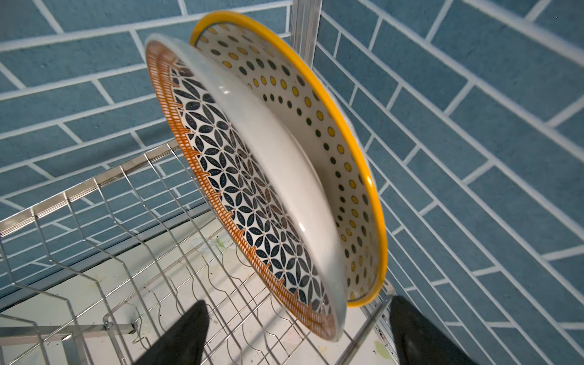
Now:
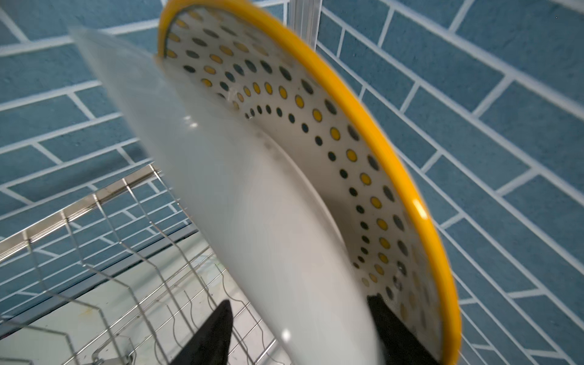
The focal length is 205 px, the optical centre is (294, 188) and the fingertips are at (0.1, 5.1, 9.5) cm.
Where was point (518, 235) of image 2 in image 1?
[479, 219]
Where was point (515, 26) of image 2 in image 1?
[475, 40]
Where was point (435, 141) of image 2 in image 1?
[414, 136]
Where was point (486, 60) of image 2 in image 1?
[454, 66]
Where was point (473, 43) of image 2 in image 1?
[444, 52]
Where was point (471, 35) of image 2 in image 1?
[443, 45]
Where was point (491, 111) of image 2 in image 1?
[458, 110]
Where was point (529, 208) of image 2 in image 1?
[487, 195]
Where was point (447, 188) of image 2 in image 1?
[424, 178]
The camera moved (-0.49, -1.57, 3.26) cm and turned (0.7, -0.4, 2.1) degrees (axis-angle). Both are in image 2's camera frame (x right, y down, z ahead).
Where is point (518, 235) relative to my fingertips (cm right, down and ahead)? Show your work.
In image 1: (479, 219)
Lens distortion: small
With the camera's turn undone = (479, 219) rotated by (-0.7, 0.4, -2.1) degrees = (483, 215)
Shift in x = 483 - 518 = -35 px
Pixels from centre = 483 - 294 = 189 px
Depth = (focal length * move right - pixels from centre * move ahead) / shift = (205 * (-0.49) - 189 * 3.26) / (-35) = (-100.45 - 616.14) / (-35) = -716.59 / (-35) = 20.5 cm
Right of the camera ≈ 22.5 cm
Down from the camera ≈ 4.4 cm
From the fingertips = (right, down, depth) - fingertips = (22.5, 4.4, 20.5) - (0.1, 5.1, 9.5) = (22.4, -0.7, 11.0) cm
Is that point where the fingertips would close? no
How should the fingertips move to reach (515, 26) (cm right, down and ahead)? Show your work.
In image 1: (475, 40)
Lens distortion: small
With the camera's turn undone = (475, 40) rotated by (-0.7, 0.4, -2.1) degrees = (470, 36)
Shift in x = 470 - 515 = -45 px
Pixels from centre = 470 - 294 = 176 px
Depth = (focal length * move right - pixels from centre * move ahead) / shift = (205 * (-0.49) - 176 * 3.26) / (-45) = (-100.45 - 573.76) / (-45) = -674.21 / (-45) = 15.0 cm
Right of the camera ≈ 16.2 cm
Down from the camera ≈ -11.1 cm
From the fingertips = (right, down, depth) - fingertips = (16.2, -11.1, 15.0) - (0.1, 5.1, 9.5) = (16.1, -16.2, 5.5) cm
Is that point where the fingertips would close? no
